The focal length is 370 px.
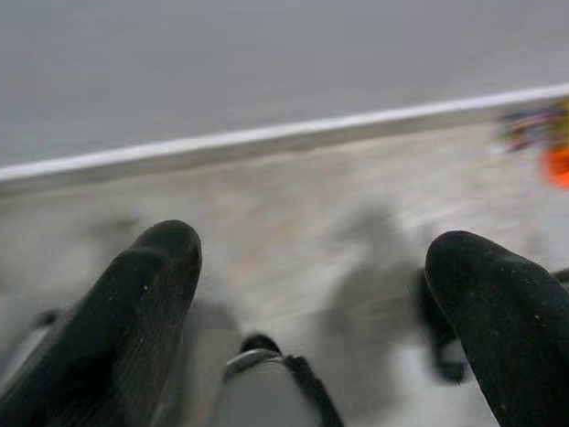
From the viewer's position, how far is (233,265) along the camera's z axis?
26.20 inches

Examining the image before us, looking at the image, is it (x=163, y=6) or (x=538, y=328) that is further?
(x=163, y=6)

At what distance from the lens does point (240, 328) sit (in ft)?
2.137

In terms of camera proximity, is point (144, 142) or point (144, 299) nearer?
point (144, 299)

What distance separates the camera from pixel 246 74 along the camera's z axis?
430 millimetres

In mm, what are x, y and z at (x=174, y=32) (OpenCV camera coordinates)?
(-100, -165, 338)

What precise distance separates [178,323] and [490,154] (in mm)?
744

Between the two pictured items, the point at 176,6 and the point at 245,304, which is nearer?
the point at 176,6

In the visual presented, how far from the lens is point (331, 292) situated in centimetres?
65.9

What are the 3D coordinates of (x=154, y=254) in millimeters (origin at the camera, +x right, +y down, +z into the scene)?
(-27, 9, 77)

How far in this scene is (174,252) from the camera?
8.4 cm

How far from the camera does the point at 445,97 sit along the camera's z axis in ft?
1.967

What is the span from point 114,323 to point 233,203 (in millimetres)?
625

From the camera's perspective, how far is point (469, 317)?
0.270 feet

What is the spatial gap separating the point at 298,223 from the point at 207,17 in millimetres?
408

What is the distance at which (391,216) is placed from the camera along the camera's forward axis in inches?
26.63

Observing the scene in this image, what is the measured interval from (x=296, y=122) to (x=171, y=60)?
0.262m

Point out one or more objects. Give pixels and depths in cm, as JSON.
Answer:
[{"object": "floor", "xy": [294, 212], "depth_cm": 67.7}]
